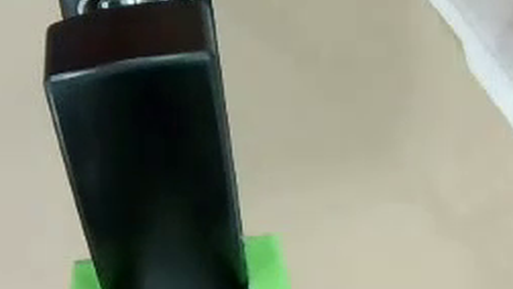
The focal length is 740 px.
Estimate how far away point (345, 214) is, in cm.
50.2
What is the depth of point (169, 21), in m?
0.112
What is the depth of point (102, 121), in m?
0.111
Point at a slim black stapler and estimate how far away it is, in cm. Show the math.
Pixel: (143, 194)
Edge pixels: (74, 197), (235, 174)
Size in pixels = sqrt((235 - 74)^2 + (197 - 174)^2) = 163 px
True size: about 2.6 cm
Depth = focal length * true size / size in pixels = 740 * 2.6 / 163 = 11.8 cm
